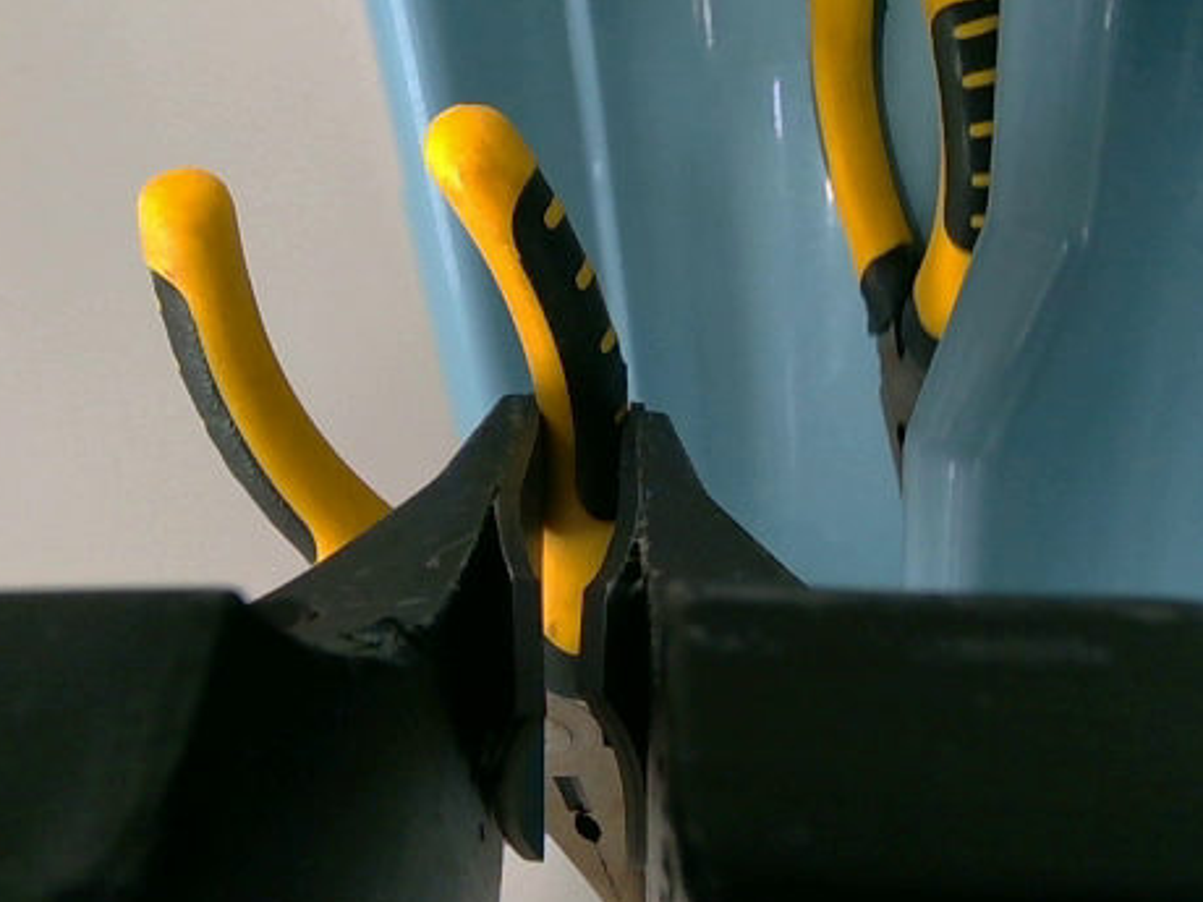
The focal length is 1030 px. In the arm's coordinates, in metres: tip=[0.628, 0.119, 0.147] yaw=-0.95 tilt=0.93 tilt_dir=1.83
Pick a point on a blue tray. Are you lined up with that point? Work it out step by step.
Blue tray: pixel (1193, 390)
Spot straight below the gripper: (967, 242)
Offset right in the picture ≈ 0.047 m
Offset up in the picture ≈ -0.007 m
Picture right, in the arm's axes = (cos(yaw), sin(yaw)) = (cos(-0.95), sin(-0.95)) = (0.582, -0.813)
Picture up, in the arm's axes = (-sin(yaw), cos(yaw)) = (0.813, 0.582)
Move = offset right × picture right + offset up × picture up = 0.047 × (0.582, -0.813) + (-0.007) × (0.813, 0.582) = (0.022, -0.042) m
Goal = tip + move = (0.628, 0.119) + (0.022, -0.042) = (0.650, 0.077) m
Distance to move = √(0.022² + (-0.042)²) = 0.047 m
Lined up (within 0.02 m)? 0.047 ≥ 0.02, so no
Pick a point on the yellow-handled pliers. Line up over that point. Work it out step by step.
Yellow-handled pliers: pixel (908, 278)
Spot straight below the gripper: (967, 242)
Offset right in the picture ≈ -0.022 m
Offset up in the picture ≈ -0.024 m
Picture right, in the arm's axes = (cos(yaw), sin(yaw)) = (cos(-0.95), sin(-0.95)) = (0.582, -0.813)
Picture up, in the arm's axes = (-sin(yaw), cos(yaw)) = (0.813, 0.582)
Move = offset right × picture right + offset up × picture up = -0.022 × (0.582, -0.813) + (-0.024) × (0.813, 0.582) = (-0.032, 0.004) m
Goal = tip + move = (0.628, 0.119) + (-0.032, 0.004) = (0.596, 0.123) m
Distance to move = √((-0.032)² + 0.004²) = 0.032 m
Already lined up (within 0.02 m)? 0.032 ≥ 0.02, so no
